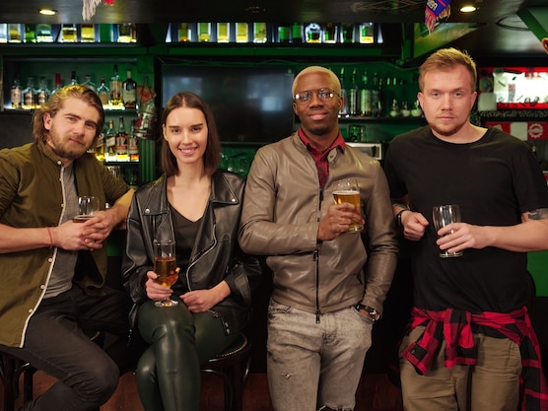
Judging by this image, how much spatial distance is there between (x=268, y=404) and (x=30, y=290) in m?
1.28

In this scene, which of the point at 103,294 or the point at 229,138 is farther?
the point at 229,138

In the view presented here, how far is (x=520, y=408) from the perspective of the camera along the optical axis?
2238 mm

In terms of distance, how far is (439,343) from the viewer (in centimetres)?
219

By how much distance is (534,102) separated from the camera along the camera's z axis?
639 cm

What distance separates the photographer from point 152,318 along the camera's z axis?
7.00 ft

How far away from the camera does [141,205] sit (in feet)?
7.73

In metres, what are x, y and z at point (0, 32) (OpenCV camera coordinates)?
(-2.62, -1.66, 5.80)

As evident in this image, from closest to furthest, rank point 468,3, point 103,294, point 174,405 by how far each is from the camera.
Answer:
point 174,405, point 103,294, point 468,3

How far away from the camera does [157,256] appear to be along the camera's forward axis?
212 cm

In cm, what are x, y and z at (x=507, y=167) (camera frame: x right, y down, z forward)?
(80, -13, 212)

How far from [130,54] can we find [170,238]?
4.09 m

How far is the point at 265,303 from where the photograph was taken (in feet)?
9.30

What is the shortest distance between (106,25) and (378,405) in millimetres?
4610

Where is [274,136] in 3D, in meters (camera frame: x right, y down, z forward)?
(0.00, -0.68, 6.00)

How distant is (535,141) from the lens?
6438 millimetres

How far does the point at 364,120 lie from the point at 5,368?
14.8 feet

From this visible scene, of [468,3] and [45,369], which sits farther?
[468,3]

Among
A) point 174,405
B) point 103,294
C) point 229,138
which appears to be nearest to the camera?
point 174,405

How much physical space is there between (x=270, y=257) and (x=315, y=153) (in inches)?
17.1

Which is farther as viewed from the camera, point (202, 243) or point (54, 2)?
point (54, 2)

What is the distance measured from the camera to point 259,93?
5.99 meters

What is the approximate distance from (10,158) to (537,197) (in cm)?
190
